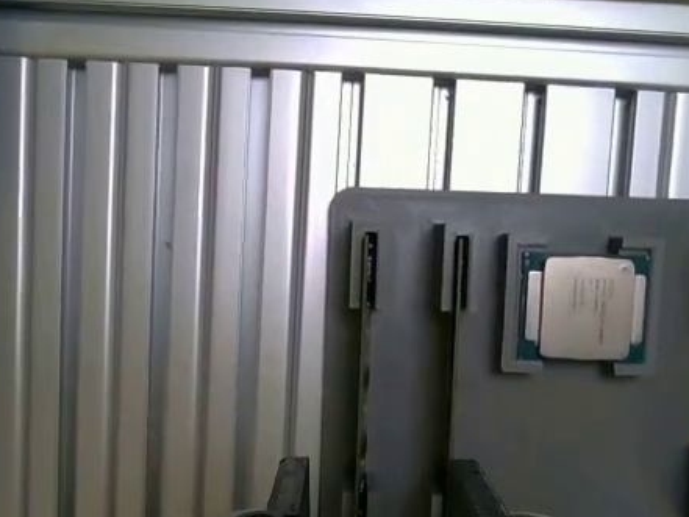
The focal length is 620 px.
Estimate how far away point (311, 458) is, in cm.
27.3
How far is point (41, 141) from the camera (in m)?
0.267
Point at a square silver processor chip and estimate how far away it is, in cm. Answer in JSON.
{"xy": [588, 291], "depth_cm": 24.9}
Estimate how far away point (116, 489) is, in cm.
27.5
